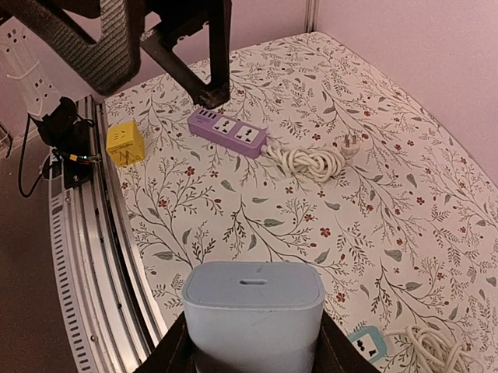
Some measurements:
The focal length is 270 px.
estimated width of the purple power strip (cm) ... 6
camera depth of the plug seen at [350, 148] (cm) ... 43
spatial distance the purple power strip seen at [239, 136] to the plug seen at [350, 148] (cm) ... 20
